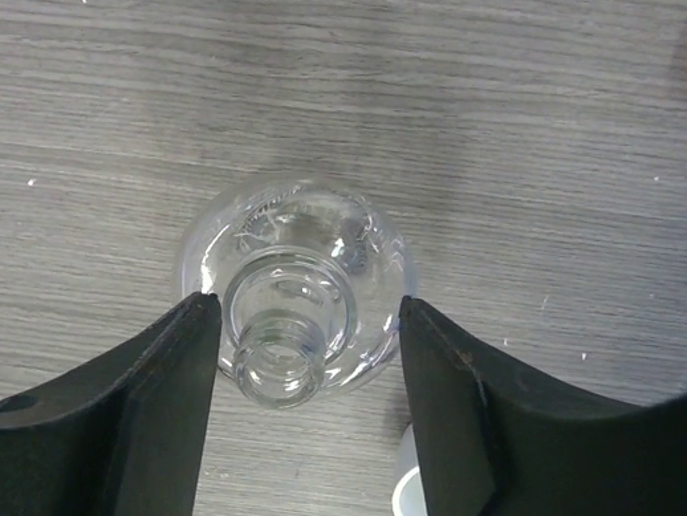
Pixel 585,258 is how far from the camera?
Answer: About 21.1 cm
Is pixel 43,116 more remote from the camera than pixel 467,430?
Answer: Yes
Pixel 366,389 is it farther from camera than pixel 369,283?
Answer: Yes
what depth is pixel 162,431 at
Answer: About 9.5 cm
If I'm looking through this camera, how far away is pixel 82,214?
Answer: About 20.3 cm
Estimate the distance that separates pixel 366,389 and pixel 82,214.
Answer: About 14.0 cm
